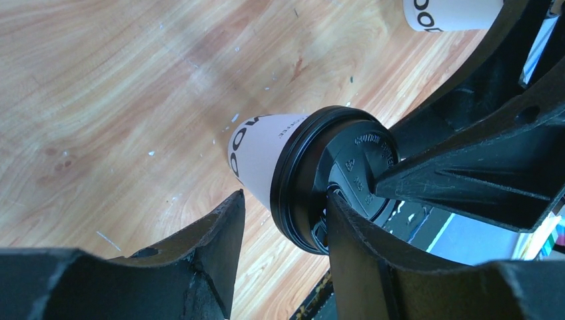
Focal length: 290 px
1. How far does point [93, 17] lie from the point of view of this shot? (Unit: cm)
Roughly 17.7 centimeters from the viewpoint.
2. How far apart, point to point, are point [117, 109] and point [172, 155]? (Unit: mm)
I get 48 millimeters.
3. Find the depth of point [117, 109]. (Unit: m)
The camera is 0.194 meters from point [117, 109].
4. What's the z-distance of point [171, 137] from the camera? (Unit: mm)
Looks like 217 millimeters.
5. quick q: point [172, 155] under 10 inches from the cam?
yes
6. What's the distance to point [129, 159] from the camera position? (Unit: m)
0.205 meters or so.
